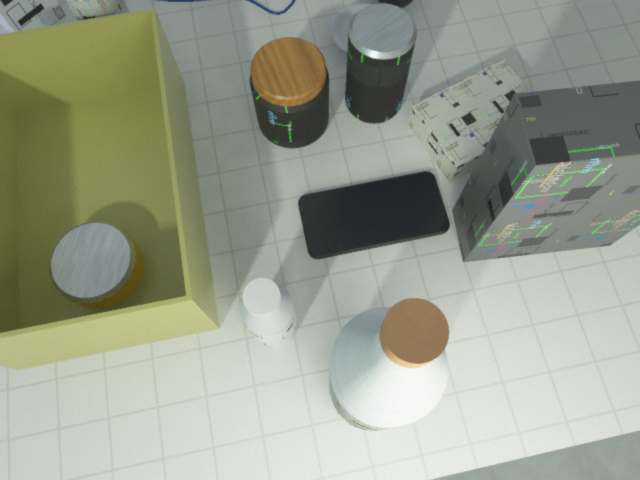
1. how far away is the point at [378, 84] from the camera in this shot
55.9 cm
2. The bottle near [389, 365] vs the jar near [290, 92]: is the first one nearer the camera? Answer yes or no.
yes
3. How far is the box near [464, 117] located from the jar near [290, 92]?
19.2 cm
4. Answer this for the image: the point at [461, 355] closer to the camera than the point at [77, 125]? Answer yes or no.
yes
5. How much distance separates the camera from the box near [464, 117]?
59.2 cm
6. What's the depth of the phone near [372, 214] in this frame?
58.6 cm
